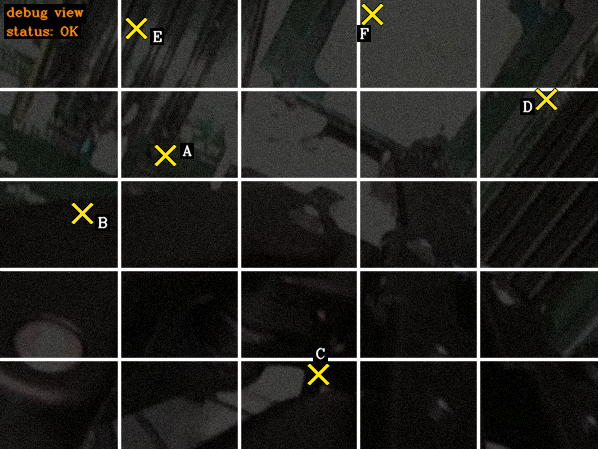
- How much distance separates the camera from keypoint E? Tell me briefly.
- Estimated at 20.2 cm.
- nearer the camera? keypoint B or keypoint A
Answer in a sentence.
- The closer one is keypoint B.
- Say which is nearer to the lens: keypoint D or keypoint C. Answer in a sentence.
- Keypoint C is closest.
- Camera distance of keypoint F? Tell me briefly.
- Close to 19.0 cm.
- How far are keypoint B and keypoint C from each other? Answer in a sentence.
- They're about 4.6 cm apart.
